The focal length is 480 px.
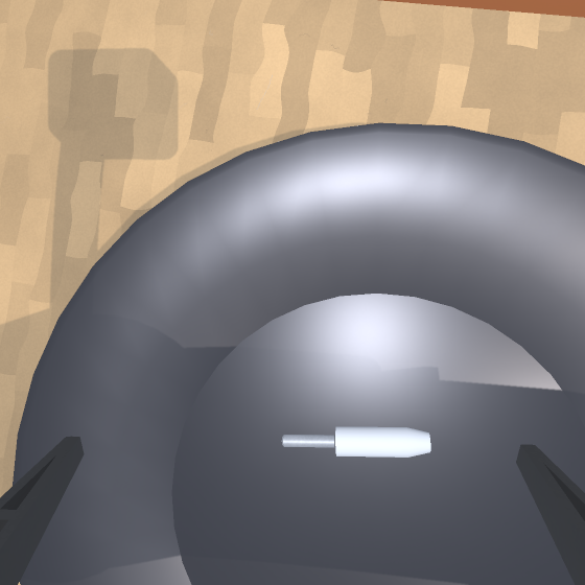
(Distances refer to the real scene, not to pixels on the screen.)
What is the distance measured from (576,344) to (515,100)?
8.2cm

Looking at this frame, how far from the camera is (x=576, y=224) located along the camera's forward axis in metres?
0.141

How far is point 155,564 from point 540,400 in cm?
14.2

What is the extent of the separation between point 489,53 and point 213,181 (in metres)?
0.102

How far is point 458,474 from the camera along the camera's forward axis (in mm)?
155

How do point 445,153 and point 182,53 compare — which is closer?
point 445,153

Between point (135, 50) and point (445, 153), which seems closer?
point (445, 153)

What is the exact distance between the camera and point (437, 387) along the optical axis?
0.514ft

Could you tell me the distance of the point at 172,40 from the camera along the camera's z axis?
6.96 inches

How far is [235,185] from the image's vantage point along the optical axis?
15.6 centimetres

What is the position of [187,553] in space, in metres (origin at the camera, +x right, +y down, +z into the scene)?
(-0.037, 0.092, 0.169)

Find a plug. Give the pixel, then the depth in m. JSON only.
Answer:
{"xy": [367, 441], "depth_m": 0.151}

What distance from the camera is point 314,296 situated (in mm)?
163

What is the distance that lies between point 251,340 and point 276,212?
1.77 inches

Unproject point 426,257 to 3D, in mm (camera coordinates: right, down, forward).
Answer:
(43, -11, 154)

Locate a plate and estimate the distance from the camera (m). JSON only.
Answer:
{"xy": [319, 342], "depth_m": 0.163}

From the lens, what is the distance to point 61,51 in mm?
184

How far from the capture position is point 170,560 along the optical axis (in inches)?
6.62
